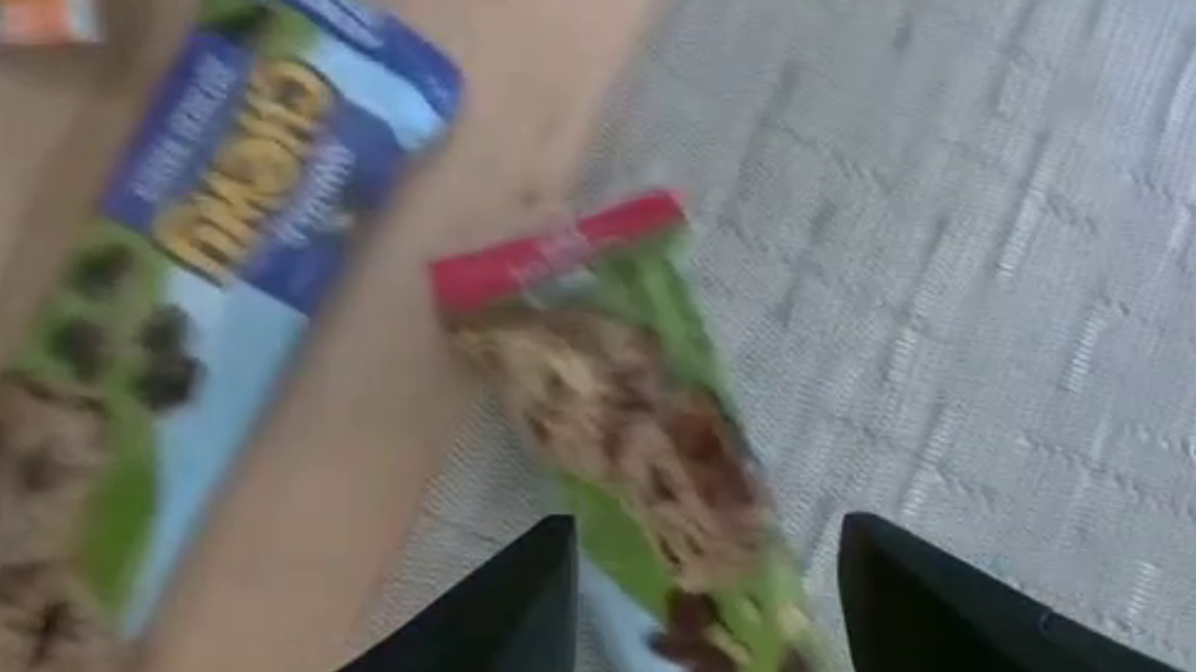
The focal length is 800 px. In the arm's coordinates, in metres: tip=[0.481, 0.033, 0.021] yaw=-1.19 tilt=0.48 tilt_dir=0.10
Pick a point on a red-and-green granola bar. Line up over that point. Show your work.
Red-and-green granola bar: pixel (658, 505)
Spot straight below the gripper: (696, 541)
Offset right in the image: about -0.006 m
Offset up in the image: about 0.004 m
Image right, in the arm's axes = (cos(yaw), sin(yaw)) = (cos(-1.19), sin(-1.19)) = (0.372, -0.928)
Image up, in the arm's axes = (-sin(yaw), cos(yaw)) = (0.928, 0.372)
Move = offset right * image right + offset up * image up = -0.006 * (0.372, -0.928) + 0.004 * (0.928, 0.372) = (0.001, 0.007) m
Goal = tip + move = (0.481, 0.033) + (0.001, 0.007) = (0.482, 0.040) m
Length of the move = sqrt(0.001^2 + 0.007^2) = 0.007 m
Lined up already (within 0.02 m)? 0.007 < 0.02, so yes
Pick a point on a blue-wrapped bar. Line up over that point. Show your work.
Blue-wrapped bar: pixel (131, 382)
Spot straight below the gripper: (696, 541)
Offset right in the image: about -0.078 m
Offset up in the image: about 0.021 m
Image right, in the arm's axes = (cos(yaw), sin(yaw)) = (cos(-1.19), sin(-1.19)) = (0.372, -0.928)
Image up, in the arm's axes = (-sin(yaw), cos(yaw)) = (0.928, 0.372)
Move = offset right * image right + offset up * image up = -0.078 * (0.372, -0.928) + 0.021 * (0.928, 0.372) = (-0.010, 0.080) m
Goal = tip + move = (0.481, 0.033) + (-0.010, 0.080) = (0.471, 0.113) m
Length of the move = sqrt((-0.010)^2 + 0.080^2) = 0.081 m
Lined up already (within 0.02 m)? 0.081 >= 0.02, so no
